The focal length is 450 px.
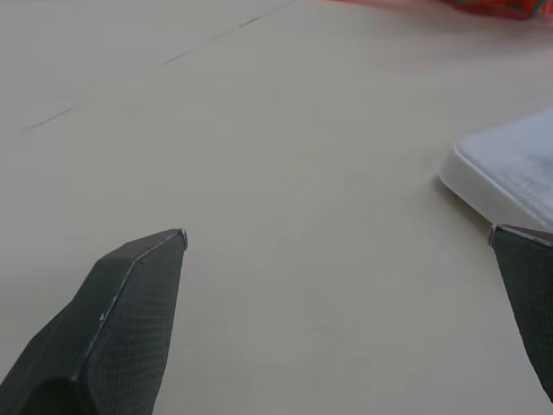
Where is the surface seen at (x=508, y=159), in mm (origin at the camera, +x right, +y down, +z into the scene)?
(116, -24, 218)

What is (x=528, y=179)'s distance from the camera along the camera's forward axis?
210mm

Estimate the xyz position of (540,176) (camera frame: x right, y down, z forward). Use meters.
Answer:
(0.129, -0.015, 0.213)

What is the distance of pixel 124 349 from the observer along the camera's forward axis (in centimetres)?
6.8

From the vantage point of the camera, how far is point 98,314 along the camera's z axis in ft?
0.209

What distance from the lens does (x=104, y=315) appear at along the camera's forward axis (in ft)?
0.209

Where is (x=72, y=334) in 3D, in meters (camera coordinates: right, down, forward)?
(-0.028, 0.018, 0.061)

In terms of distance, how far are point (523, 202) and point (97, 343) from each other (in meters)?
0.197

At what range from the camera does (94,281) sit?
71 millimetres

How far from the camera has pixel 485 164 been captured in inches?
8.42

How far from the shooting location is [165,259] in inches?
3.50

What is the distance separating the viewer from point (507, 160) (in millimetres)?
218

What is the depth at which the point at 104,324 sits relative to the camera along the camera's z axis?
6.3 centimetres
